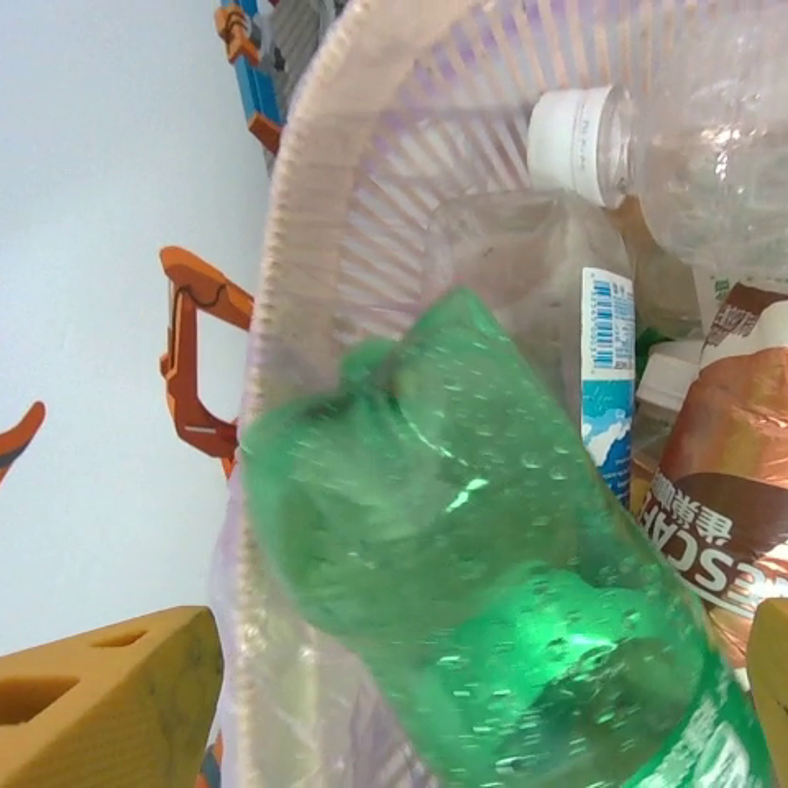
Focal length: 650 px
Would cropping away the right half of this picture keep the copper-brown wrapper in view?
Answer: no
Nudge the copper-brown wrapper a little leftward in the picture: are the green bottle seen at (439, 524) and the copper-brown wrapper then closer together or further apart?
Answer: closer together
